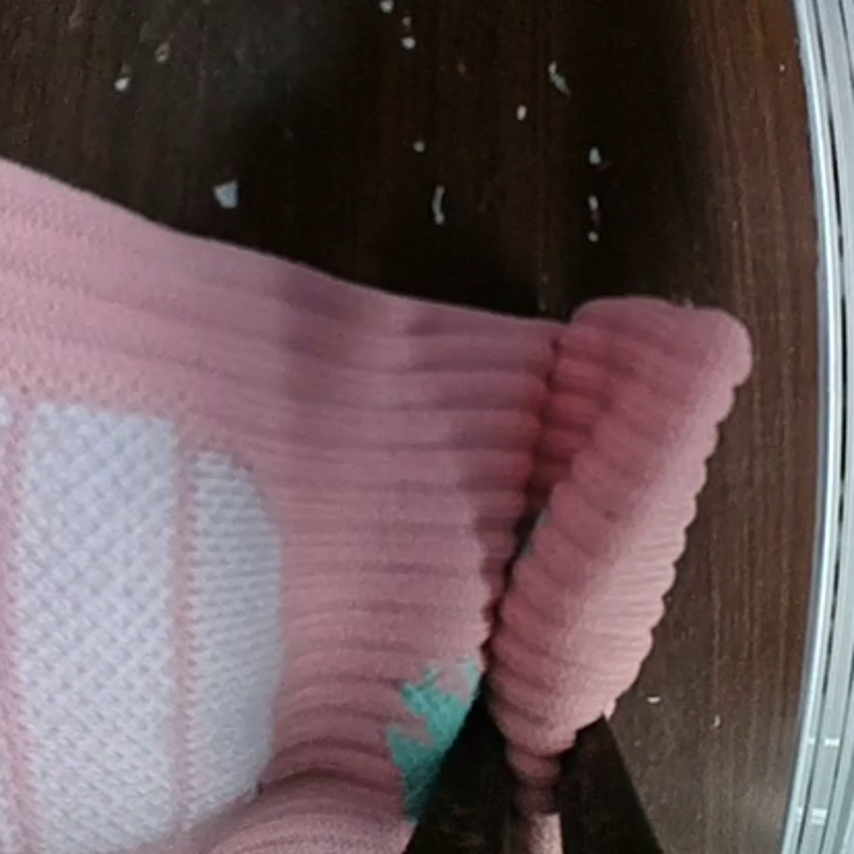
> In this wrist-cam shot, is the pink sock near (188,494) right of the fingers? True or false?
False.
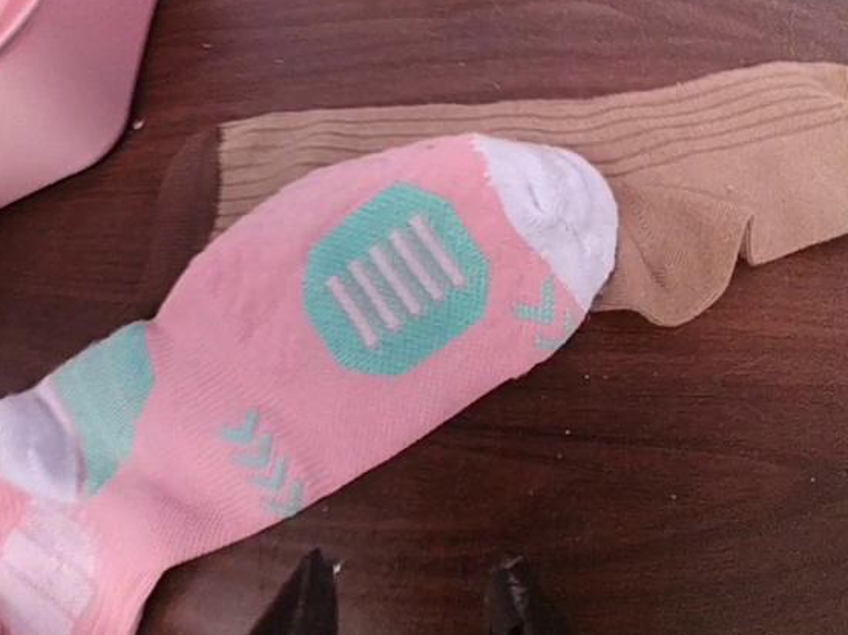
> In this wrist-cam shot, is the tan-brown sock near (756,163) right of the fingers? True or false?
True.
